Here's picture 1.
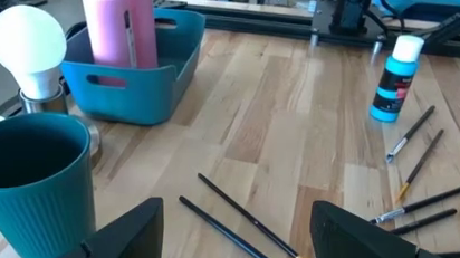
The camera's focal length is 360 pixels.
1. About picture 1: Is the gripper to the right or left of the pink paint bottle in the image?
right
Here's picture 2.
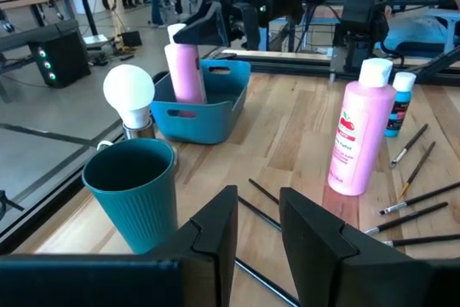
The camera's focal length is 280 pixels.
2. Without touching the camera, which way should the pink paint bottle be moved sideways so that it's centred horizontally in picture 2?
left
